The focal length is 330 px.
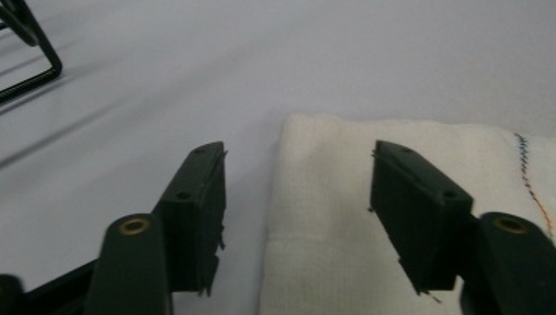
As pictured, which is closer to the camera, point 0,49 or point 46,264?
point 46,264

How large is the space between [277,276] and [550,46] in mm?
214

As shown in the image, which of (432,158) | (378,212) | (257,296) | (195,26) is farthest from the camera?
(195,26)

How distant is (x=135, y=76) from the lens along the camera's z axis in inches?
5.52

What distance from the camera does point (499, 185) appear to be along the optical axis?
0.135 meters

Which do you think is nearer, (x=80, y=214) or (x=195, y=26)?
(x=80, y=214)

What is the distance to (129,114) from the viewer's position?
13.2 centimetres

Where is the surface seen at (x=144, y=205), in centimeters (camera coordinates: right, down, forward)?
(-4.9, 1.8, 11.9)

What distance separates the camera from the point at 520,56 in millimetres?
192

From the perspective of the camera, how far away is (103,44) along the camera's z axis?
14.4 cm

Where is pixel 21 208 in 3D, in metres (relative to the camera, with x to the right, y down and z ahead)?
(-0.090, 0.018, 0.111)

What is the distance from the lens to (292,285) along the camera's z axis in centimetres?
11.4

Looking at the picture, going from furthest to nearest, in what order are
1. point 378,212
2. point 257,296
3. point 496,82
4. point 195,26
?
point 496,82
point 195,26
point 257,296
point 378,212

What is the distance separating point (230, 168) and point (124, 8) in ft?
0.325

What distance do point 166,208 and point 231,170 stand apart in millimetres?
62

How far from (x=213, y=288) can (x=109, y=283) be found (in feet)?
0.217

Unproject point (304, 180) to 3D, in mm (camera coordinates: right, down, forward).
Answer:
(10, 9, 129)

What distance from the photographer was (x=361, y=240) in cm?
10.2

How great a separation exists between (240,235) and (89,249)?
0.052 meters

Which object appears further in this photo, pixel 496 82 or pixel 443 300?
pixel 496 82

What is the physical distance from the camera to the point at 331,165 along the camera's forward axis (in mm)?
130

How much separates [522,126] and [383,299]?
13.1cm

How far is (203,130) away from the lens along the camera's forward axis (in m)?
0.136
